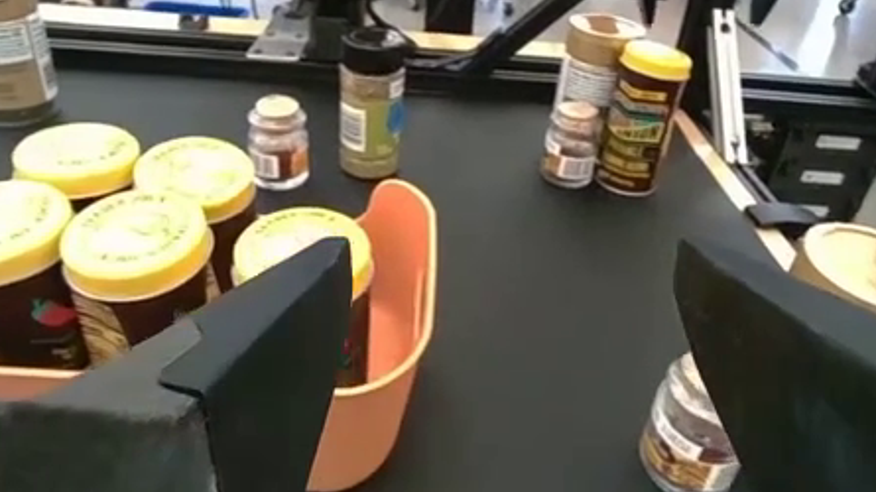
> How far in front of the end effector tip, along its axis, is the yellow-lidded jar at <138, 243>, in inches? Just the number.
4.1
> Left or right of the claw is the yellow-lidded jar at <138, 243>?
left
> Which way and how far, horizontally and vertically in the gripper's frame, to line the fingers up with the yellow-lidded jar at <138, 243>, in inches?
left 4.7, down 1.8
